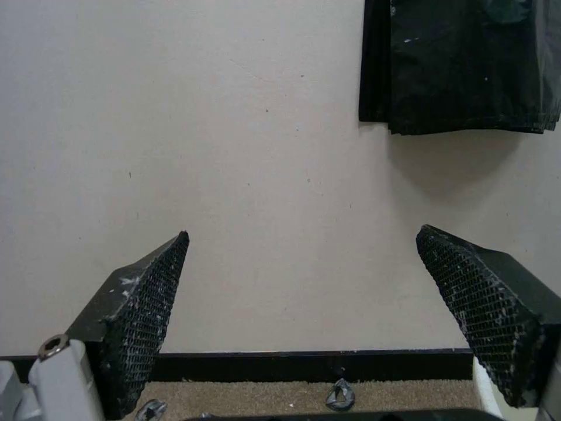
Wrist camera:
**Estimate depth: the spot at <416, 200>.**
20.3 in from the camera.

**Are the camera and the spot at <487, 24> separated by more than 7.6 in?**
yes

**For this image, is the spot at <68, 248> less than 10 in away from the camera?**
no

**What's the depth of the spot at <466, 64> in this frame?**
It's roughly 15.1 in from the lens.

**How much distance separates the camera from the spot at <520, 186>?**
The depth is 19.9 in.

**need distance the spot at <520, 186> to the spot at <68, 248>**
That's roughly 34.0 in.

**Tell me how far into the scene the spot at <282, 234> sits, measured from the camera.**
Roughly 21.2 in from the viewpoint.

